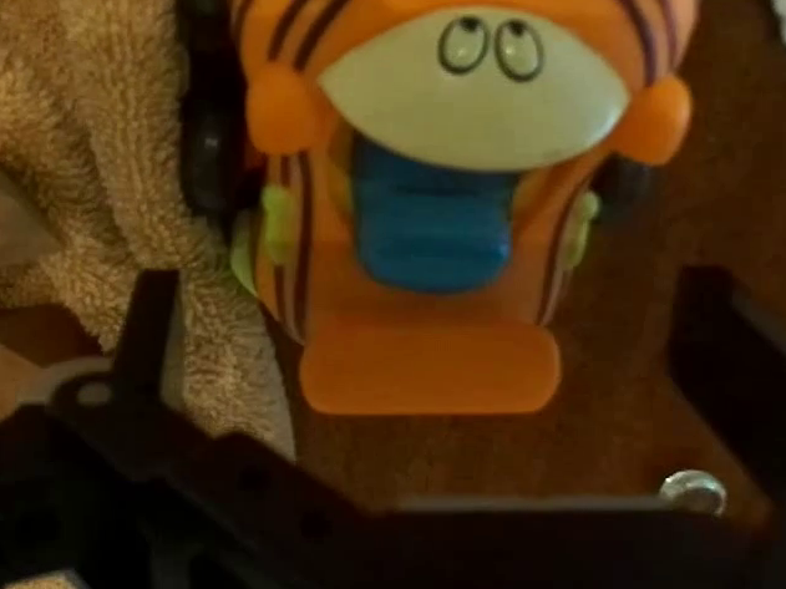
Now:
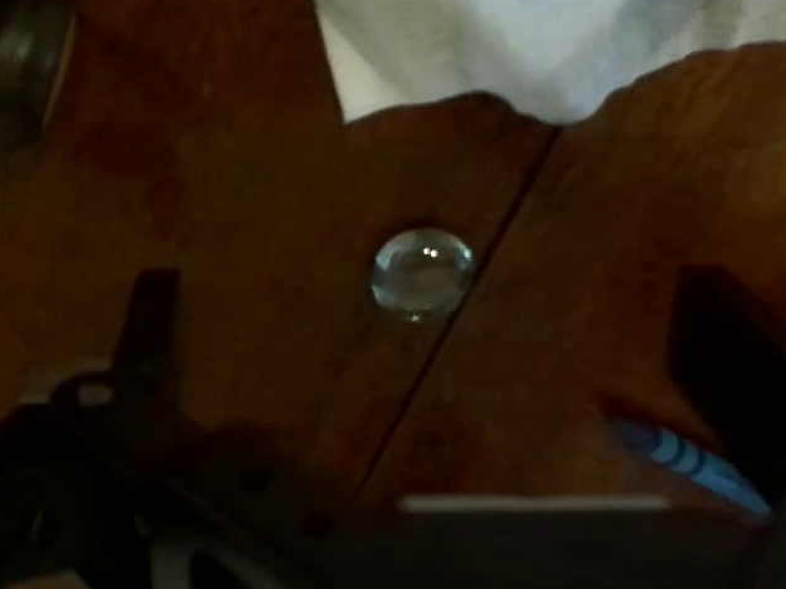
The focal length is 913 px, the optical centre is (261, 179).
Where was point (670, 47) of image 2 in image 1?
out of view
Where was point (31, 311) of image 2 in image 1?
[585, 324]
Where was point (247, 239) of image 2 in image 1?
[748, 237]
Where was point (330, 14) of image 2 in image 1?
out of view
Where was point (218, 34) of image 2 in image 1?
[719, 97]
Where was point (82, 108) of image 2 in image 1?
hidden
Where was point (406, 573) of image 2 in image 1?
on the gripper
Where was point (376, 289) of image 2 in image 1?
out of view
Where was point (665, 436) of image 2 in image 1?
out of view
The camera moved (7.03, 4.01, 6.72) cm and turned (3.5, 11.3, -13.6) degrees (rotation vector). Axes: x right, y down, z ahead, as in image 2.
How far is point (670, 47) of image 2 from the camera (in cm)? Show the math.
Match in image 1: out of view, so can't triangulate
Depth ≈ 16.6 cm
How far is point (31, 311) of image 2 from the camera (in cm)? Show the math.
Match in image 1: (585, 324)
Lens distortion: small
With the camera's turn undone = (585, 324) rotated by (-3.5, -11.3, 13.6) degrees = (350, 423)
Parallax in x = 350 - 31 = 319 px
Pixels from centre = 350 - 261 = 89 px
Depth = (focal length · move right - pixels from centre · move ahead) / parallax = (913 · 7.03 - 89 · 6.72) / 319 = (6418.39 - 598.08) / 319 = 5820.31 / 319 = 18.2 cm
